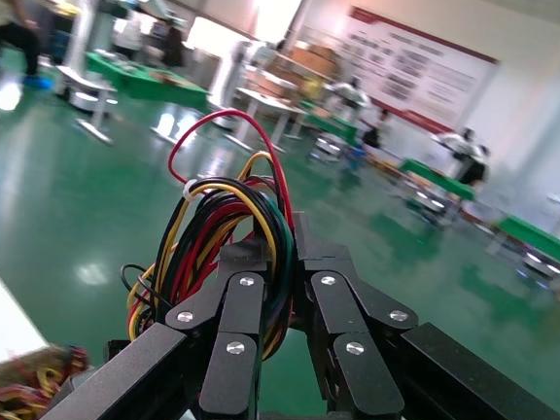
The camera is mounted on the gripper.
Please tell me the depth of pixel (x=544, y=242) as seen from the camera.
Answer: Somewhere near 5.14 m.
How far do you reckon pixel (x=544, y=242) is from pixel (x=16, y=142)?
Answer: Looks like 5.52 m.
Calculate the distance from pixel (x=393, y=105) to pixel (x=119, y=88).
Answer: About 4.43 m.
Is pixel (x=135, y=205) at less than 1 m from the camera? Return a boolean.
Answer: False
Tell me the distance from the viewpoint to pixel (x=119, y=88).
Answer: 3.37 m or so.
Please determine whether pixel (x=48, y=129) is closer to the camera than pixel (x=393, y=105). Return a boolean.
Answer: True
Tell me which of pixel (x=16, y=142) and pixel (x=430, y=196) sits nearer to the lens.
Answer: Pixel (x=16, y=142) is closer.
